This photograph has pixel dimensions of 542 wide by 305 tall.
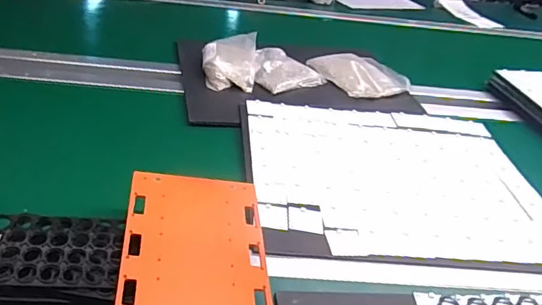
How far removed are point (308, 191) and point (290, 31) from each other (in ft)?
2.91

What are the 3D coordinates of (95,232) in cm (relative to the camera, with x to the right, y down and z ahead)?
(-20.5, 9.4, 53.5)

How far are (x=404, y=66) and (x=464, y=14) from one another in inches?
10.58

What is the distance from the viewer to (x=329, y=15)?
1.51m

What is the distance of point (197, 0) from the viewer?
4.538 feet

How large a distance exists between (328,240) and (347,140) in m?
0.25

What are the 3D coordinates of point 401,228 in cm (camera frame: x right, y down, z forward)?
(18.4, 10.9, 71.6)

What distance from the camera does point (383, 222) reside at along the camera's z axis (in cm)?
71.6

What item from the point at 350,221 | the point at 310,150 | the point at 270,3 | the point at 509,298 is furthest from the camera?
the point at 270,3

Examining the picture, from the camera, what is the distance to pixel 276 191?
716 millimetres

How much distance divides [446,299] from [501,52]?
1.08 metres

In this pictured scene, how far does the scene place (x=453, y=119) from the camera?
973 mm

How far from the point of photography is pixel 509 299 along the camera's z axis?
0.62 m

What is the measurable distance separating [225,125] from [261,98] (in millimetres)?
103

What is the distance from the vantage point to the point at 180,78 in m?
0.96

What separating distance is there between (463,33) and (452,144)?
701 millimetres

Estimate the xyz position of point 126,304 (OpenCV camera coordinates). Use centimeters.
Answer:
(-14.2, 14.9, 45.4)

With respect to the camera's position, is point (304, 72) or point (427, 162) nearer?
point (427, 162)

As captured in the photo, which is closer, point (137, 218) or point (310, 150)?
point (137, 218)

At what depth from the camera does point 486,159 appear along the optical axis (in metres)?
0.87

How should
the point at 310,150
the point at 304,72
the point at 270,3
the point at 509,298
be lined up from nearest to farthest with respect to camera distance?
the point at 509,298, the point at 310,150, the point at 304,72, the point at 270,3

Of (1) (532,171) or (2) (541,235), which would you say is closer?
(2) (541,235)

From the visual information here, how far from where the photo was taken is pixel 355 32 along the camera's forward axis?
153.7cm
